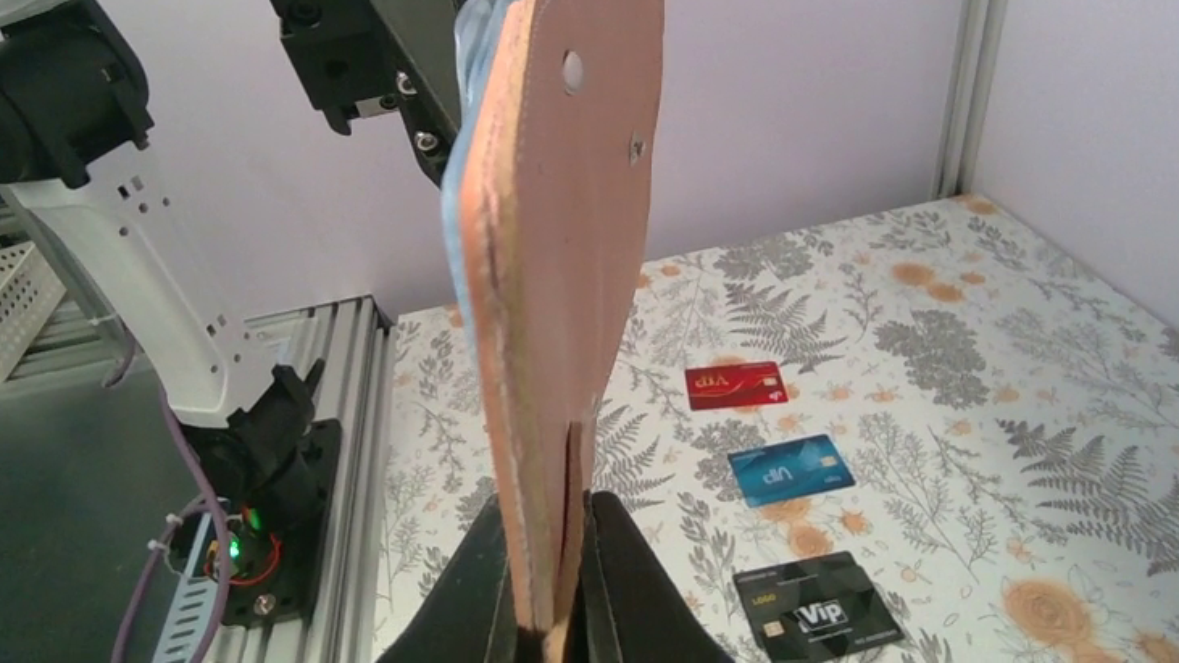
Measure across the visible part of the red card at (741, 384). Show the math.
Real size ≈ 8.7 cm
Edge pixels: (687, 390), (783, 381)
Size in the image = √((783 - 687)² + (390 - 381)²) = 96 px
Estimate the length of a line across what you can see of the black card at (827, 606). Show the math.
Real size ≈ 8.6 cm
Edge pixels: (751, 624), (877, 596)
Size in the image = √((877 - 751)² + (624 - 596)²) = 129 px
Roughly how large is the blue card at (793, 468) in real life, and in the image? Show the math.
Real size ≈ 8.7 cm
Edge pixels: (737, 481), (843, 458)
Size in the image = √((843 - 737)² + (481 - 458)²) = 108 px
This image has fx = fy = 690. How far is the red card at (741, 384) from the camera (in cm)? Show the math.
Depth = focal length × real size / size in the image = 690 × 8.7 / 96 = 62.5 cm
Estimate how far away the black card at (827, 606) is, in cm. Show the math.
Depth = focal length × real size / size in the image = 690 × 8.6 / 129 = 46.0 cm
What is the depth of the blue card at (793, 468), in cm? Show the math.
Depth = focal length × real size / size in the image = 690 × 8.7 / 108 = 55.6 cm
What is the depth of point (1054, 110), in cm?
68.4
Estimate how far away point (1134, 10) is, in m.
0.580
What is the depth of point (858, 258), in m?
0.753
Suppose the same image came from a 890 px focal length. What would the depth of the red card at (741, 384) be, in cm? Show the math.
Depth = focal length × real size / size in the image = 890 × 8.7 / 96 = 80.7 cm
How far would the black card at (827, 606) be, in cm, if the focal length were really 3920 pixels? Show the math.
Depth = focal length × real size / size in the image = 3920 × 8.6 / 129 = 261.3 cm
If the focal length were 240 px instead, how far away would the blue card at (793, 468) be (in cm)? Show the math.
Depth = focal length × real size / size in the image = 240 × 8.7 / 108 = 19.3 cm
